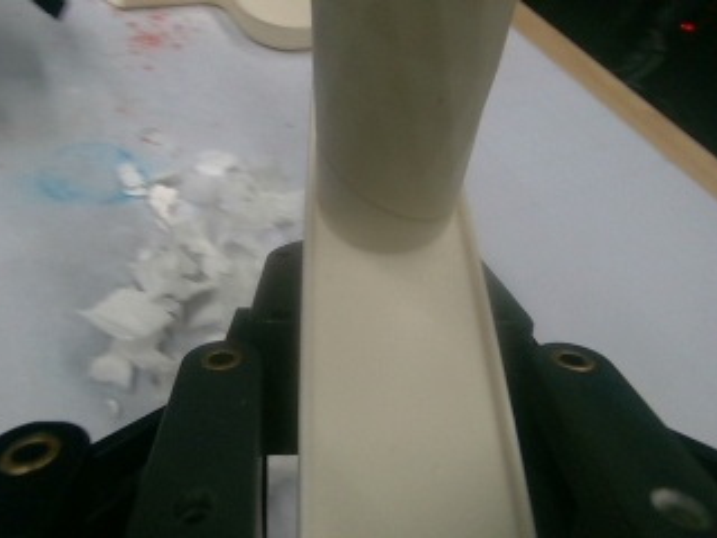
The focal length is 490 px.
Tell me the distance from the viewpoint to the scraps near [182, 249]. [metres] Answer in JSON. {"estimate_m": 0.224}
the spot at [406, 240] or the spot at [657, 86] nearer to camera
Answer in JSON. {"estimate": "spot at [406, 240]"}
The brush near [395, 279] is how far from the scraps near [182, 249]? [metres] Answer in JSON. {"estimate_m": 0.164}
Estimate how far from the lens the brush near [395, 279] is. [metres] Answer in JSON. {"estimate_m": 0.086}
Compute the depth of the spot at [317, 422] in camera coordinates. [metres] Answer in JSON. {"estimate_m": 0.069}
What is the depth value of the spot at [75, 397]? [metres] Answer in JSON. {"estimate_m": 0.174}
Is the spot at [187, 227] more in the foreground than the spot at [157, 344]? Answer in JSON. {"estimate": false}
